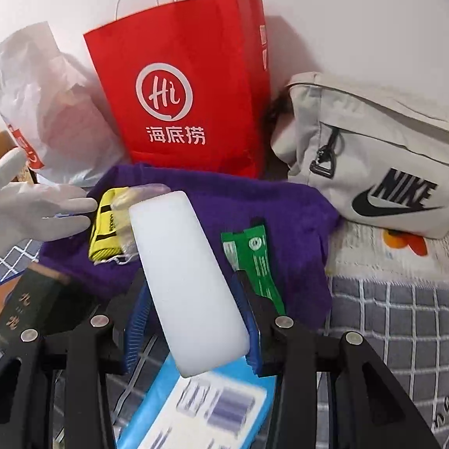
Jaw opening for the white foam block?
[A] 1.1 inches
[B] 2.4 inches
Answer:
A
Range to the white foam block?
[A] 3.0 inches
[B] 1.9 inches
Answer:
A
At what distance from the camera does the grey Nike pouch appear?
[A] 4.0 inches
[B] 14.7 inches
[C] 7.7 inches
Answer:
C
